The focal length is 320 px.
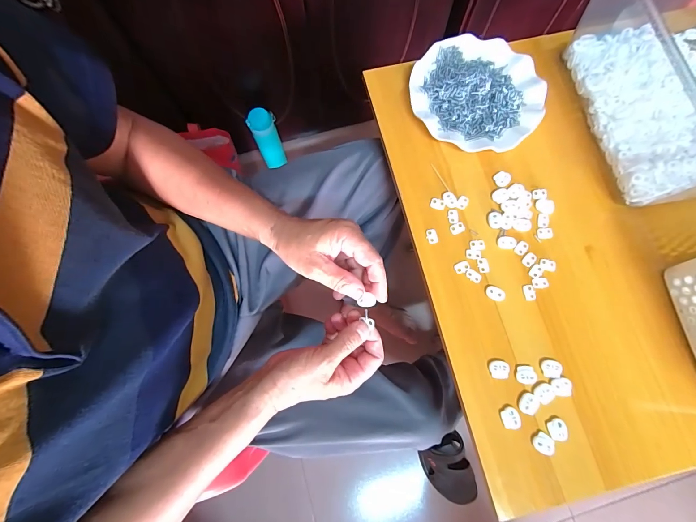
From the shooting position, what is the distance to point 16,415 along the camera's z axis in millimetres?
193

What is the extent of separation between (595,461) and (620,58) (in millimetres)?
516

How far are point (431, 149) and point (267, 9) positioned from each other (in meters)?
0.452

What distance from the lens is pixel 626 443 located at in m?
0.348

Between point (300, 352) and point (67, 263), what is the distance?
0.200 metres

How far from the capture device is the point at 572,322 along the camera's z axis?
385 millimetres

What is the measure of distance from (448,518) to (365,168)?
34.51 inches

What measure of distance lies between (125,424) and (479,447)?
348mm

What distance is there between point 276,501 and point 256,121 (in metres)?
1.008

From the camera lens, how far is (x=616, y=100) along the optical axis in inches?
16.68

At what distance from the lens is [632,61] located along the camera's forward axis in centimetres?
43.6

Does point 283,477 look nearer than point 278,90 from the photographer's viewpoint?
No

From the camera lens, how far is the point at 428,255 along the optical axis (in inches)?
16.11

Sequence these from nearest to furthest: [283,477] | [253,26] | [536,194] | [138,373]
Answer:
[138,373], [536,194], [253,26], [283,477]

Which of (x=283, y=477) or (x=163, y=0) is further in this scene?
(x=283, y=477)

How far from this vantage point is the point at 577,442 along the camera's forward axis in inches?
13.76

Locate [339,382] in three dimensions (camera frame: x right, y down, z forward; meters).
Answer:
(-0.008, 0.124, 0.323)

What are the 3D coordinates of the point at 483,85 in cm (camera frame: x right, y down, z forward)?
(18.9, -24.5, 44.1)

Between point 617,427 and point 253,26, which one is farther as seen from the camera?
point 253,26

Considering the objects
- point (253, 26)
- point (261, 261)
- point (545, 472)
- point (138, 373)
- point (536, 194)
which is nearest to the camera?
point (138, 373)

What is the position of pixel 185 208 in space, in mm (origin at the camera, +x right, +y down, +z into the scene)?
(-195, -63, 381)

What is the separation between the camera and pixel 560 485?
13.36 inches

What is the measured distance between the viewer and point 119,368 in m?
0.259
